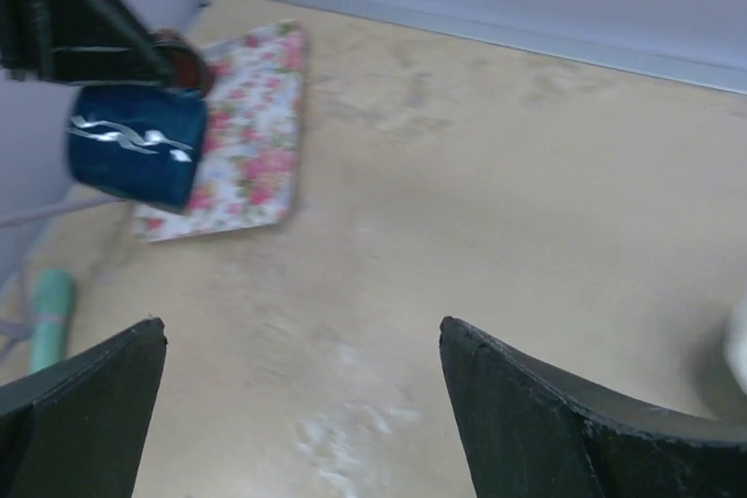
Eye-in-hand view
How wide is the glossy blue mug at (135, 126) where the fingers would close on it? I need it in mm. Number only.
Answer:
91
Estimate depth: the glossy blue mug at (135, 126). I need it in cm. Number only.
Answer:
31.5
